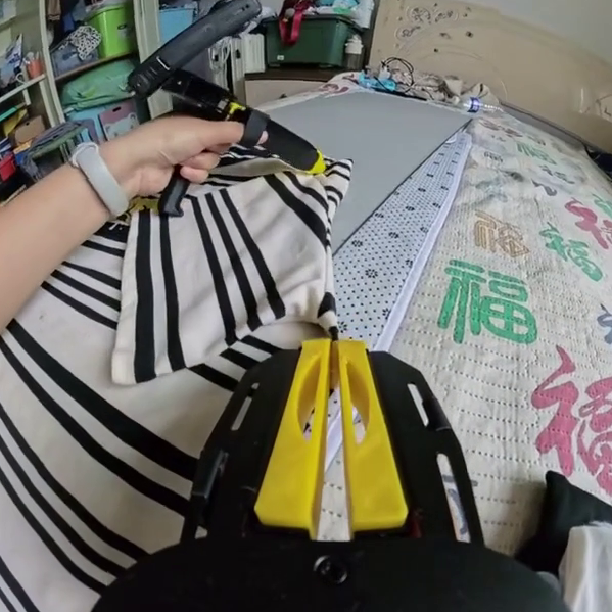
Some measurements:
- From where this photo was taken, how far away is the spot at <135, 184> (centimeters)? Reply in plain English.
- Measured from the camera, the spot at <135, 184> is 25.3 cm away.
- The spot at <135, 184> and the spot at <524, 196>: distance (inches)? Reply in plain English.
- From the spot at <135, 184> to the spot at <524, 196> it is 24.3 in.
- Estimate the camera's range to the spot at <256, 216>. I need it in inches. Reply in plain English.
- Seen from the camera, the spot at <256, 216> lies at a depth of 12.7 in.
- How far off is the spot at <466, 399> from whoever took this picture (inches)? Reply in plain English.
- Relative to the camera, the spot at <466, 399> sits at a depth of 7.6 in.
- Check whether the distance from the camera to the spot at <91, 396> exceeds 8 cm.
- yes
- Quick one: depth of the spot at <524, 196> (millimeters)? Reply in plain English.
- In camera coordinates, the spot at <524, 196> has a depth of 438 mm.
